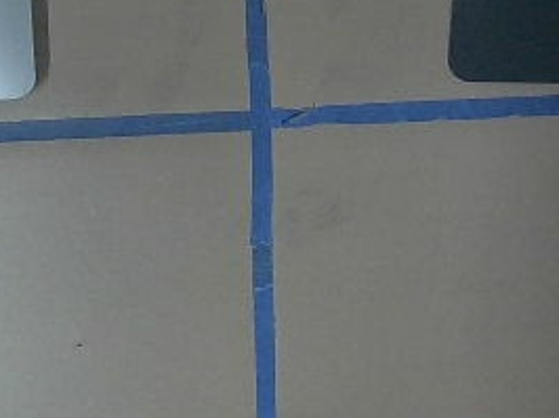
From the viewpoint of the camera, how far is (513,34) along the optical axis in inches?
18.93

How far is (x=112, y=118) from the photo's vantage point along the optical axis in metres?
0.463

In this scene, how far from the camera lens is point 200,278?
48.6 cm

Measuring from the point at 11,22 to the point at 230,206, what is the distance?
0.449ft

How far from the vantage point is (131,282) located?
0.482m

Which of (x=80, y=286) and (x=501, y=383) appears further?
(x=501, y=383)

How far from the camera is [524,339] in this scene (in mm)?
515

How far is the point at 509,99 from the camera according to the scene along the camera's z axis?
487mm

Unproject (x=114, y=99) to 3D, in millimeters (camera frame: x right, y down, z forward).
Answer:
(-79, -52, 462)

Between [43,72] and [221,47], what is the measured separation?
0.086 metres

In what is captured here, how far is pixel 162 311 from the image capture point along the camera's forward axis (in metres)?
0.487

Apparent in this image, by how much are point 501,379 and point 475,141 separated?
124 mm

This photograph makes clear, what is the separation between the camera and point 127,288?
482 millimetres

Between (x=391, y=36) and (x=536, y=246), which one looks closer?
(x=391, y=36)

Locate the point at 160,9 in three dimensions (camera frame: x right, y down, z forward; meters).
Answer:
(-0.056, -0.094, 0.456)

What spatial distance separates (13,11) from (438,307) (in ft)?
0.833

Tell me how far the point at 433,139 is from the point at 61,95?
181 millimetres

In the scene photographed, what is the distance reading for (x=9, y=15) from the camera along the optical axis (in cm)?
44.0

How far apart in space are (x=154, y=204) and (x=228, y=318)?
0.227ft

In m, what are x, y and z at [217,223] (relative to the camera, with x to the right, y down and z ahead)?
(-0.031, 0.007, 0.481)
